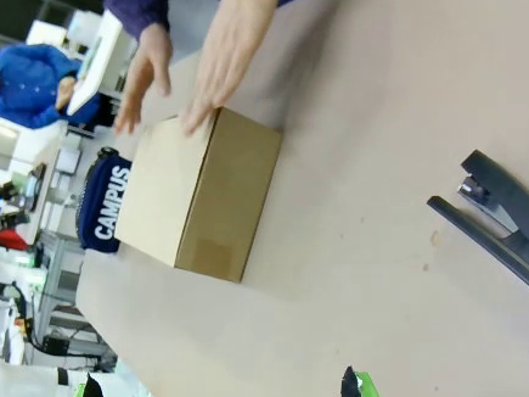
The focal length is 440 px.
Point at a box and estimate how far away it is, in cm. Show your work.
Pixel: (197, 189)
Opposite edges: (175, 266), (219, 110)
Span in pixels = sqrt((219 - 175)**2 + (266 - 110)**2) = 162 px
True span ~ 17.6 cm
Distance from the camera = focal length * true span / span in pixels = 440 * 17.6 / 162 = 47.8 cm
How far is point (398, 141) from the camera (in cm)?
35.5
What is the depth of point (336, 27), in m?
0.454
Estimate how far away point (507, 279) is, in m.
0.248
